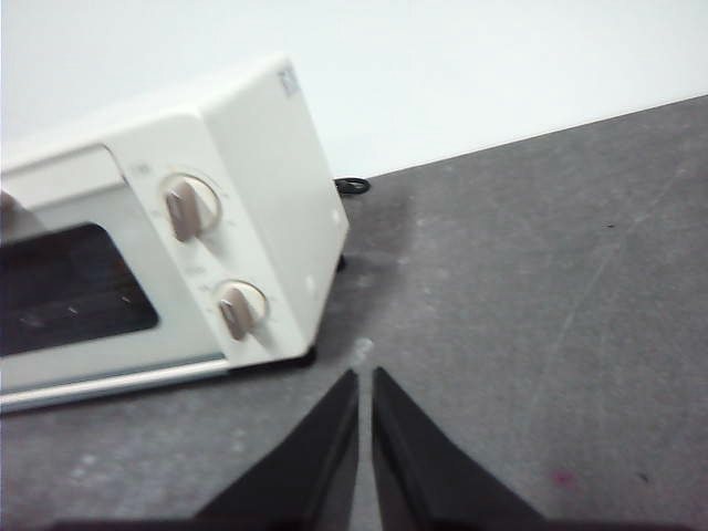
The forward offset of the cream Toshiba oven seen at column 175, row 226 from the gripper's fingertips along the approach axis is 17.5cm.
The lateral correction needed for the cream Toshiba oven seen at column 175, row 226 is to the left.
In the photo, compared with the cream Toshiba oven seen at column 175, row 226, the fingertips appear lower.
